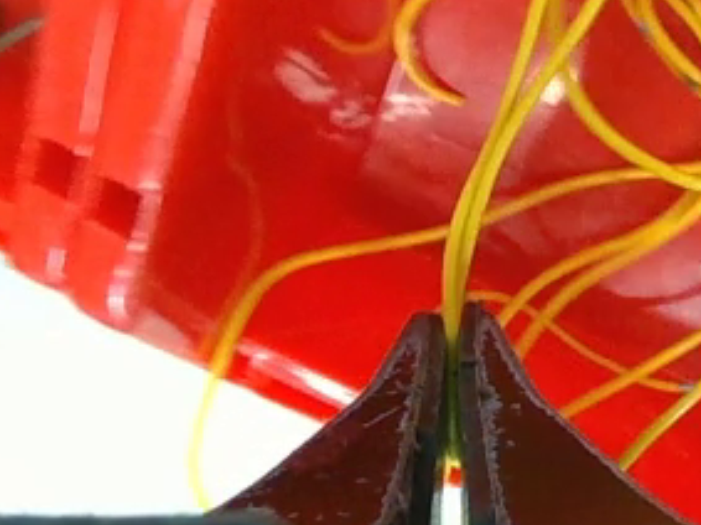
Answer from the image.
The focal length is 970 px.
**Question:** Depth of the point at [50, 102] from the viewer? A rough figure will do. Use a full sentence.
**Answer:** Looking through the camera, the point at [50, 102] is about 0.12 m away.

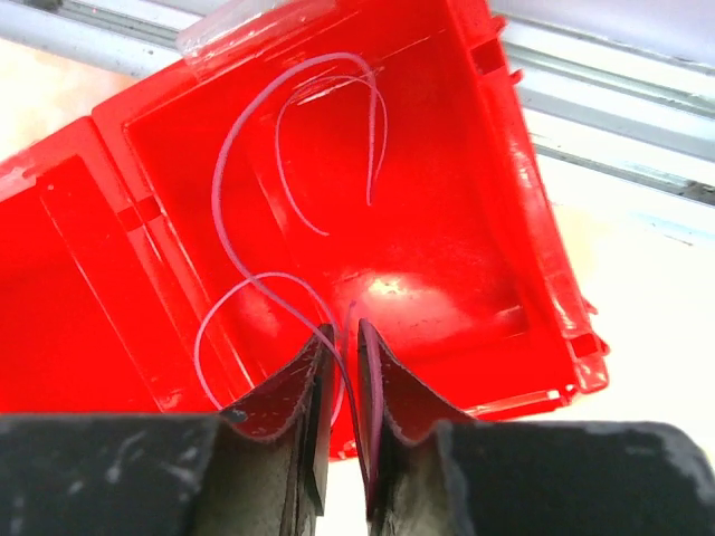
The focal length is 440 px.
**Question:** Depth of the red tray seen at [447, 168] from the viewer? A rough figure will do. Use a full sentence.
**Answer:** Looking through the camera, the red tray seen at [447, 168] is about 0.20 m away.

